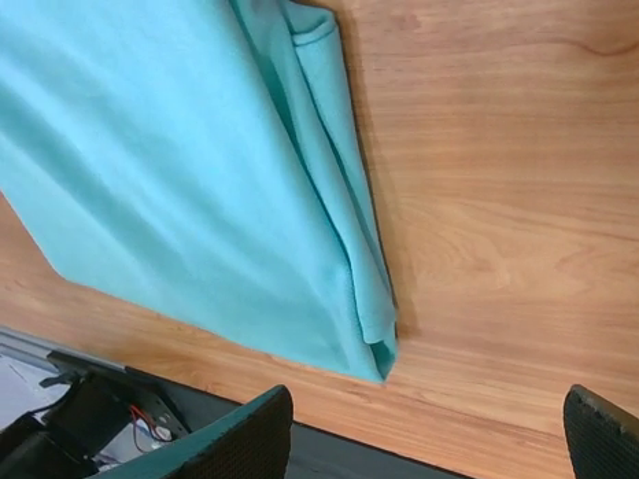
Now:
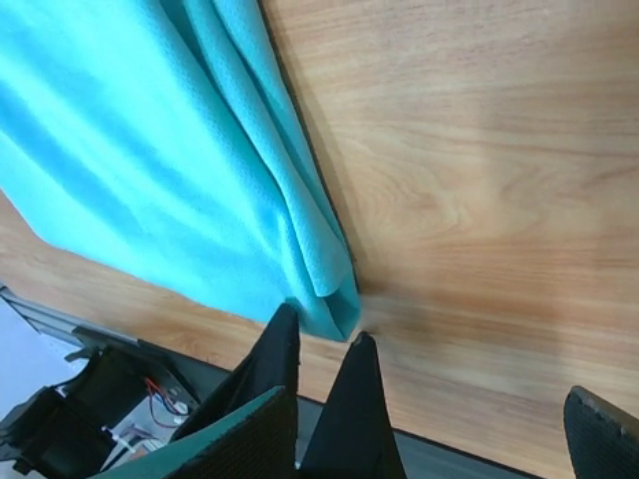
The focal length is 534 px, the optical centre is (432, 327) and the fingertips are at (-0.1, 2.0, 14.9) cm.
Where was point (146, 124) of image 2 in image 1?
[219, 186]
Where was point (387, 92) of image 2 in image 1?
[462, 175]
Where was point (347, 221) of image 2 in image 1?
[397, 276]
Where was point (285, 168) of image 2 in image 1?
[355, 232]
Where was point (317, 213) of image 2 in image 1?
[375, 269]
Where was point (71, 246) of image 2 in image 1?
[93, 282]
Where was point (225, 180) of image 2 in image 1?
[293, 239]
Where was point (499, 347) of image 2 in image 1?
[529, 389]
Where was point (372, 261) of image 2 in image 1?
[415, 311]
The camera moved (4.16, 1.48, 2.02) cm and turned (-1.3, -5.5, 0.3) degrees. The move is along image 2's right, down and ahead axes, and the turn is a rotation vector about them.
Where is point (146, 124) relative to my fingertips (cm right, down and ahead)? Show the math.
Match in image 1: (219, 186)
Lens distortion: small
Corrected for the turn = (219, 186) rotated by (1.3, 5.5, -0.3) degrees = (275, 179)
Disparity in x = 275 - 146 = 129 px
Pixels from centre = 275 - 432 = -157 px
Depth = (focal length * move right - pixels from centre * move ahead) / disparity = (534 * 4.16 - (-157) * 2.02) / 129 = (2221.44 - (-317.14)) / 129 = 2538.58 / 129 = 19.7 cm
Right of the camera: about -10.8 cm
Down from the camera: about -7.6 cm
From the fingertips = (right, down, depth) - fingertips = (-10.8, -7.6, 19.7) - (-0.1, 2.0, 14.9) = (-10.7, -9.6, 4.8) cm
Between the fingers? no
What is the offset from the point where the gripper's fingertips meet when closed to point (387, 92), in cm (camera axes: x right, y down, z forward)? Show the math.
Match in image 1: (462, 175)
Lens distortion: small
Corrected for the turn = (462, 175) rotated by (1.3, 5.5, -0.3) degrees = (513, 160)
Disparity in x = 513 - 387 = 126 px
Pixels from centre = 513 - 432 = 81 px
Depth = (focal length * move right - pixels from centre * move ahead) / disparity = (534 * 4.16 - 81 * 2.02) / 126 = (2221.44 - 163.62) / 126 = 2057.82 / 126 = 16.3 cm
Right of the camera = (x - centre x) * depth / focal length = (387 - 432) * 16.3 / 534 = -1.4 cm
Down from the camera = (y - centre y) * depth / focal length = (92 - 327) * 16.3 / 534 = -7.2 cm
From the fingertips = (right, down, depth) - fingertips = (-1.4, -7.2, 16.3) - (-0.1, 2.0, 14.9) = (-1.3, -9.2, 1.4) cm
Between the fingers? no
